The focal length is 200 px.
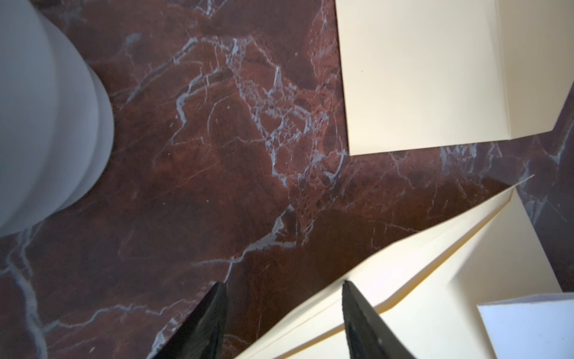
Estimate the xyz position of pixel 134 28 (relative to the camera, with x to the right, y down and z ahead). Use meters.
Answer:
(-0.085, -0.079, 0.113)

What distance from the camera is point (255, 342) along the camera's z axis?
11.7cm

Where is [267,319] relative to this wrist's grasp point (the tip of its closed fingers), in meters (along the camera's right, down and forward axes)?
(-0.011, 0.028, 0.023)

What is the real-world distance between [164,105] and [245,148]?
50 millimetres

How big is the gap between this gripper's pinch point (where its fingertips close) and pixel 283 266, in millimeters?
25

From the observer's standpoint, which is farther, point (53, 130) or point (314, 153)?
point (314, 153)

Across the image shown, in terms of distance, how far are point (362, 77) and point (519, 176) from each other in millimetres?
124

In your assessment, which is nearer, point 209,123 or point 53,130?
point 53,130

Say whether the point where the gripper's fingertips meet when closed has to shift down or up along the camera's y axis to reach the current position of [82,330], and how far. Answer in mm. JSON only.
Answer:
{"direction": "down", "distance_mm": 27}

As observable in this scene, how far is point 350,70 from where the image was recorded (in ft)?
0.402

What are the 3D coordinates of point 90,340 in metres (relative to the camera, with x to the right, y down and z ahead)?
(-0.107, 0.083, 0.110)

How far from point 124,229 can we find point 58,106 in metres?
0.066

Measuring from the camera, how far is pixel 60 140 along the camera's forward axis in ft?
0.241

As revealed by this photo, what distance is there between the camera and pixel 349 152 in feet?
0.406

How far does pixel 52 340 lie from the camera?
10.8 cm

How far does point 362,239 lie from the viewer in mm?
124

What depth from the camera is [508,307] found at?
109mm

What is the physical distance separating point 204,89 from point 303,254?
107 millimetres

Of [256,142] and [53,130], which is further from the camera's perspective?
[256,142]

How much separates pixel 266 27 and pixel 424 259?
16.3 centimetres

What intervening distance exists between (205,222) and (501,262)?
0.623ft

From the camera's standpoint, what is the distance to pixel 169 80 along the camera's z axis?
0.375 ft

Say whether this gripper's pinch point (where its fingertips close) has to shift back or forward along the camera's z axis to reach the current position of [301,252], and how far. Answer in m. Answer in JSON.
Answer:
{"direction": "forward", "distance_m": 0.026}

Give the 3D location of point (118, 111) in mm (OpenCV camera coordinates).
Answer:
(-93, -35, 112)

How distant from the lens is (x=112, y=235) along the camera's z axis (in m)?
0.111
